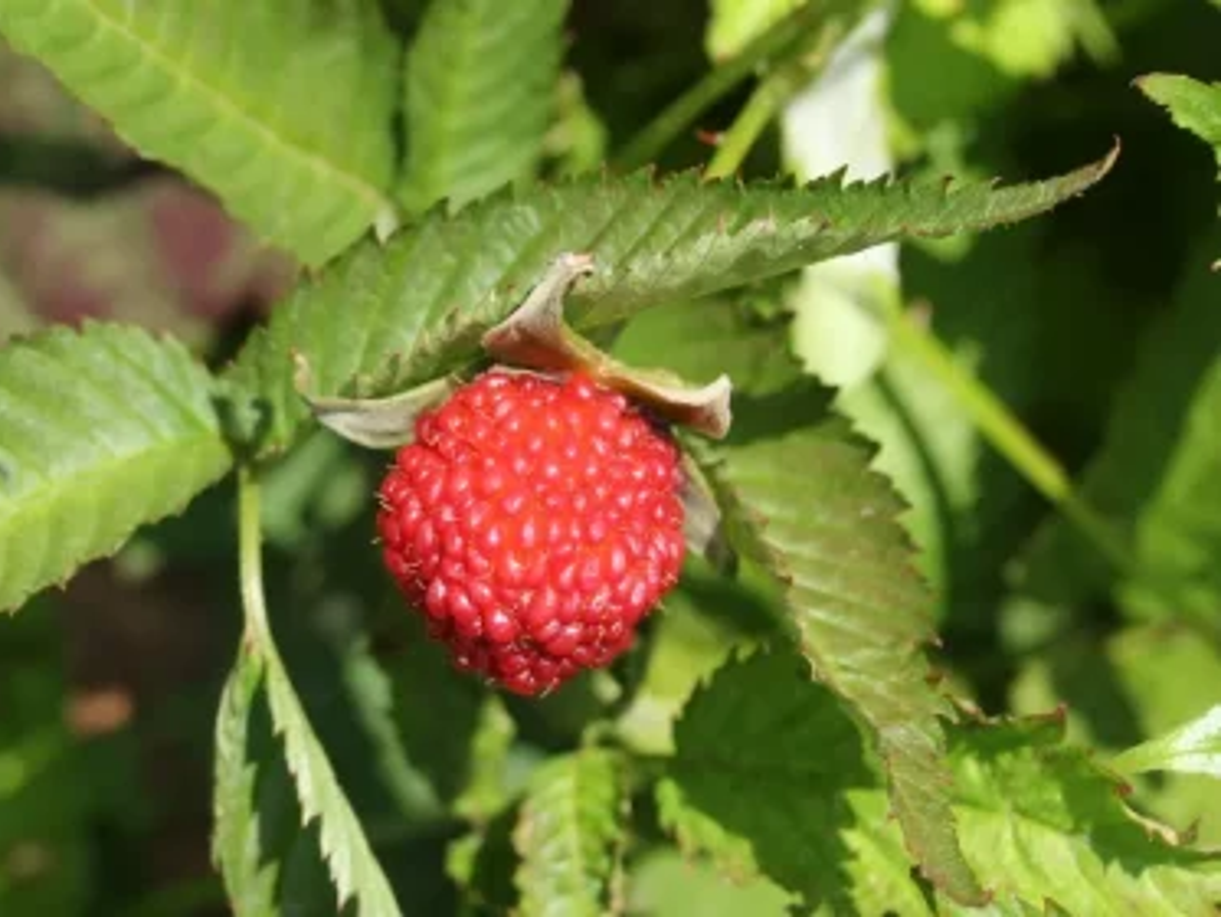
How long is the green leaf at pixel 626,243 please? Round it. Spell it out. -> Three inches
